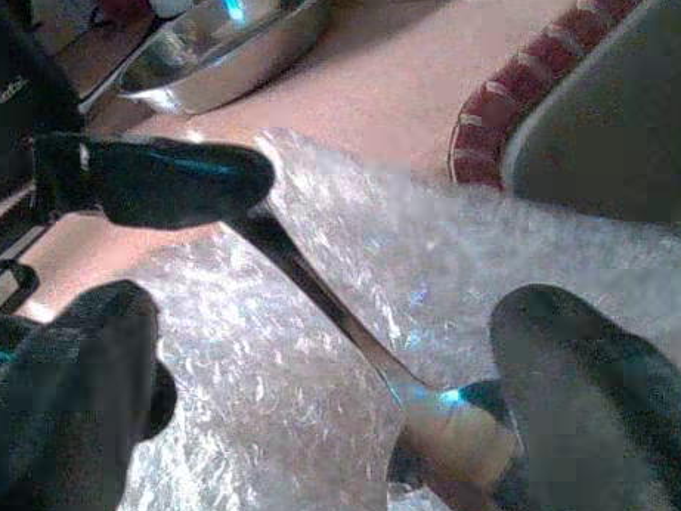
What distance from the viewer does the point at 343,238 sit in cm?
16.1

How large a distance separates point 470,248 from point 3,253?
5.46 inches

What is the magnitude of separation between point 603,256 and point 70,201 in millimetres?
150

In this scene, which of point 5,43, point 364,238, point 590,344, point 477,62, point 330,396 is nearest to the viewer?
point 590,344

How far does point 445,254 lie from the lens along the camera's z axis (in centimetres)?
13.9

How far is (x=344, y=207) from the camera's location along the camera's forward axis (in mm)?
169

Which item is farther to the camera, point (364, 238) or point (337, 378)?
point (364, 238)

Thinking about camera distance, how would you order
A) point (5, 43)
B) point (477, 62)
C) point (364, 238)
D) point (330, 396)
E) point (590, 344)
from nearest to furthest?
1. point (590, 344)
2. point (330, 396)
3. point (364, 238)
4. point (477, 62)
5. point (5, 43)

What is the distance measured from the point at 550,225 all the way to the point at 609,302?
0.076 ft

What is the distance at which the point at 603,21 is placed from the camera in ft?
0.830

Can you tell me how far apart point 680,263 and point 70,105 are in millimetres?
439

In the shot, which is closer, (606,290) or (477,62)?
(606,290)

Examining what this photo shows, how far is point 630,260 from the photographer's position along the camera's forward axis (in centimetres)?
11.6

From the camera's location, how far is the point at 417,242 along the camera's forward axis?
146 mm

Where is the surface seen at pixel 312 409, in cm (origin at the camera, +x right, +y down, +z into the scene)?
(-0.7, 3.5, 13.3)

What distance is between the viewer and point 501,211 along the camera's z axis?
0.138 metres

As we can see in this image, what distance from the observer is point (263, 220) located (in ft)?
0.556

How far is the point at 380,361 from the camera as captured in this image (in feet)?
0.422

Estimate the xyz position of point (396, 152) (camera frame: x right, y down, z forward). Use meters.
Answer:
(0.021, -0.040, 0.235)

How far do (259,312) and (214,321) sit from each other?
15 millimetres

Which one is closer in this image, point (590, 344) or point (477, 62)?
point (590, 344)

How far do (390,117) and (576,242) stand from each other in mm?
147

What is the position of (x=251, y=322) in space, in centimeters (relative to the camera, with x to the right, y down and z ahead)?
(-2.5, 1.9, 16.1)
